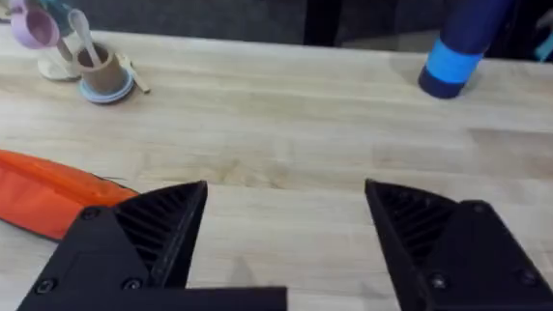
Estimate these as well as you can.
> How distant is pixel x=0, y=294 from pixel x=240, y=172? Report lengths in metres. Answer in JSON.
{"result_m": 0.308}
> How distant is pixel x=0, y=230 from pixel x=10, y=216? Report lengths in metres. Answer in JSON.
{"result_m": 0.060}
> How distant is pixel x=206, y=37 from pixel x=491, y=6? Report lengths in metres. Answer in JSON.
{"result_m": 1.816}
